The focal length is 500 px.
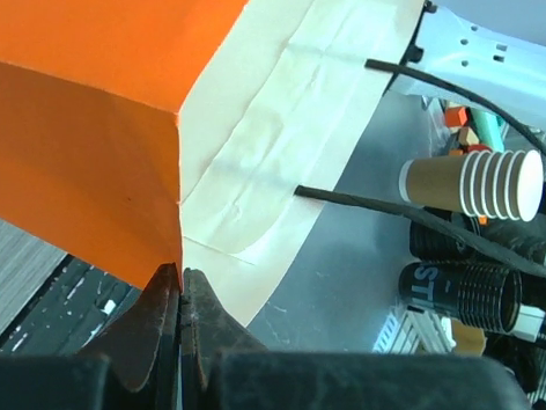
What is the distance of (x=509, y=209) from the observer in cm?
68.3

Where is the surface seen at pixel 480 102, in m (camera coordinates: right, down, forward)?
(0.169, -0.085, 0.450)

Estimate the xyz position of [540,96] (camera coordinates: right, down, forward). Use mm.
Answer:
(209, -86, 438)

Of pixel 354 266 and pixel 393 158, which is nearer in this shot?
pixel 354 266

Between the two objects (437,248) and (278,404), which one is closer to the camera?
(278,404)

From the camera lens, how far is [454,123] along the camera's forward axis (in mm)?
898

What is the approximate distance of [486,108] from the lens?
1.522 ft

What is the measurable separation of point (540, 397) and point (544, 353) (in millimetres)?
346

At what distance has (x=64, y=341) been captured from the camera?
0.365 meters

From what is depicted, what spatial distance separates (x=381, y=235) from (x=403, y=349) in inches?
8.02

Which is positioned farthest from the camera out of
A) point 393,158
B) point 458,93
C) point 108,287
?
point 393,158

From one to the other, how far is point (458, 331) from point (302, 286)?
0.463 m

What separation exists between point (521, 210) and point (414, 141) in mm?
188

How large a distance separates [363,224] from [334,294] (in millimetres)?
108

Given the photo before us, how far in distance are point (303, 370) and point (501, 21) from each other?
810mm

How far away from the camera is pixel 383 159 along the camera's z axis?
735 mm

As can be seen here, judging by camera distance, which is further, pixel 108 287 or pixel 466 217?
pixel 466 217

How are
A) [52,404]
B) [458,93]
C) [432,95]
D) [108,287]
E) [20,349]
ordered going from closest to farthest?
[52,404] → [20,349] → [108,287] → [458,93] → [432,95]

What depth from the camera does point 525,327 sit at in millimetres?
3683

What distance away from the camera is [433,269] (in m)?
0.773

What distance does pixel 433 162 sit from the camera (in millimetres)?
755

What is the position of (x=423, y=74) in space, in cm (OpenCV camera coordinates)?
(11.9, -10.5, 43.1)

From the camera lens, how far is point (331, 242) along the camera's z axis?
2.135 feet
